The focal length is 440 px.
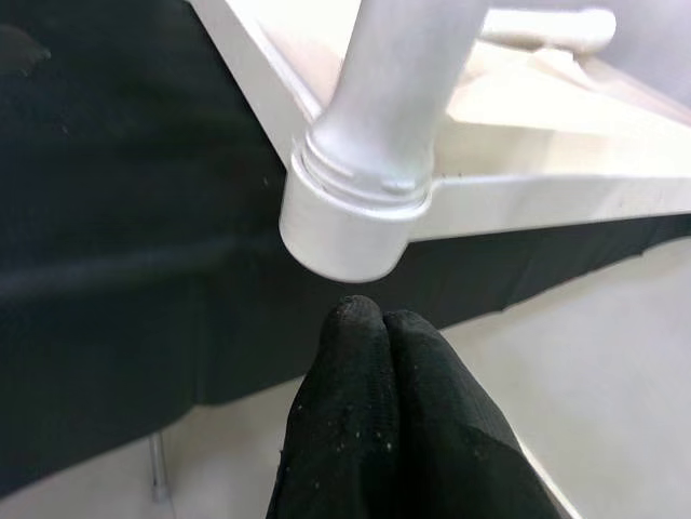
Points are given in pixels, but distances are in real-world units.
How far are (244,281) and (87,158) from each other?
8.5 cm

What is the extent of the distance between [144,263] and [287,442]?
0.119 meters

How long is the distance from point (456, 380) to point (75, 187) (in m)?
0.169

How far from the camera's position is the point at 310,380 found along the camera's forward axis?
2.82 inches

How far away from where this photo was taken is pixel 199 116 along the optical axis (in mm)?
228

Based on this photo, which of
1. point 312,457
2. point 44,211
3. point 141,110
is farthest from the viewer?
point 141,110

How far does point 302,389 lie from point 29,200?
0.487 feet

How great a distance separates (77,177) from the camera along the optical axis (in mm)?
177

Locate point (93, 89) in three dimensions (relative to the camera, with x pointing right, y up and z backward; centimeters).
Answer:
(-12.8, 8.7, -22.1)

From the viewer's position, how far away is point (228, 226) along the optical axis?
181 millimetres

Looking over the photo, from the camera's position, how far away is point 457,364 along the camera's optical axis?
0.073 meters

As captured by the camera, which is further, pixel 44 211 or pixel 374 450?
pixel 44 211

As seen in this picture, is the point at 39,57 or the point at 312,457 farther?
the point at 39,57

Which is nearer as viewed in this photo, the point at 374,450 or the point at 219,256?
the point at 374,450

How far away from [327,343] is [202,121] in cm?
18.5

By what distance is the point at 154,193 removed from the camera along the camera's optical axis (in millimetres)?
184

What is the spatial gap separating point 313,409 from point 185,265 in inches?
4.75

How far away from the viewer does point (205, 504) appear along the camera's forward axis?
78.0cm

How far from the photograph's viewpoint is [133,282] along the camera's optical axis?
0.521 feet

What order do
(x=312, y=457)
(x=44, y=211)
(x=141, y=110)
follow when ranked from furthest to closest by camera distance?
(x=141, y=110) → (x=44, y=211) → (x=312, y=457)

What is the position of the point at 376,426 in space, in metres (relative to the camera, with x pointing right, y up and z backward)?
(0.004, -0.023, -0.061)

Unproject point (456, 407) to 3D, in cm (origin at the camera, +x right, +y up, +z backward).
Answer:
(1.6, -2.1, -6.3)

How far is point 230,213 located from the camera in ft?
0.611
